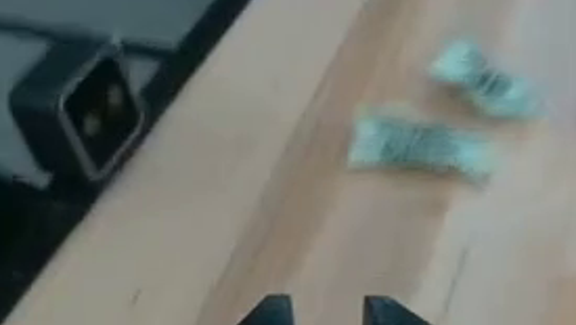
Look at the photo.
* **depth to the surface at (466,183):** 280 millimeters
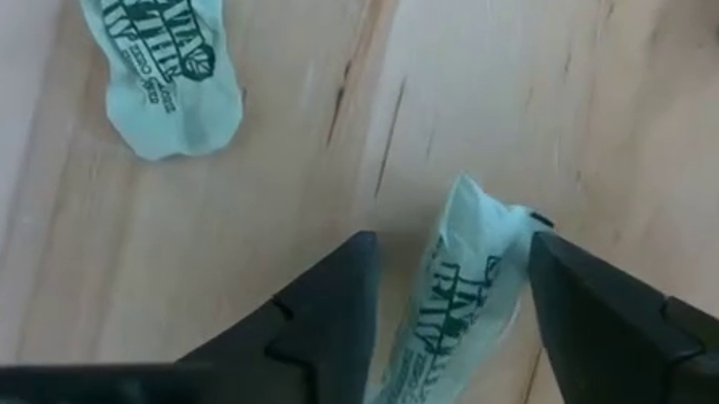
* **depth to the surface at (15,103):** 116 millimeters
